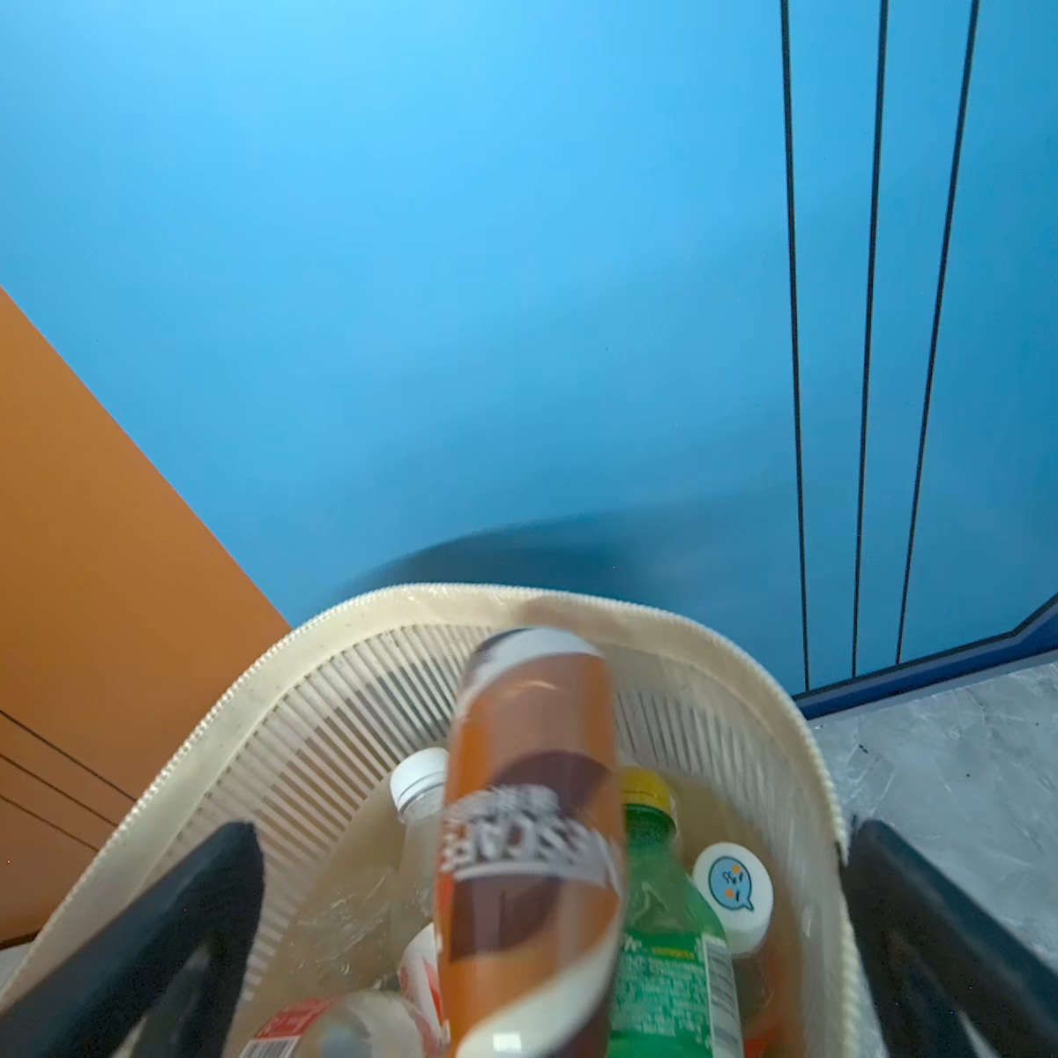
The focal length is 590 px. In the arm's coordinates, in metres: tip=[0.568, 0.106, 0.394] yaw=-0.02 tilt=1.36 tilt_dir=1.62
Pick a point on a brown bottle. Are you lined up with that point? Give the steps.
Brown bottle: pixel (532, 872)
Going straight down, the gripper lands at: (669, 1034)
Error right in the picture ≈ -0.023 m
Error up in the picture ≈ 0.024 m
Picture right, in the arm's axes = (cos(yaw), sin(yaw)) = (cos(-0.02), sin(-0.02)) = (1.000, -0.020)
Picture up, in the arm's axes = (-sin(yaw), cos(yaw)) = (0.020, 1.000)
Move = error right · picture right + error up · picture up = -0.023 · (1.000, -0.020) + 0.024 · (0.020, 1.000) = (-0.023, 0.024) m
Goal = tip + move = (0.568, 0.106) + (-0.023, 0.024) = (0.545, 0.130) m
Distance to move = √((-0.023)² + 0.024²) = 0.033 m
Lined up (within 0.02 m)? 0.033 ≥ 0.02, so no
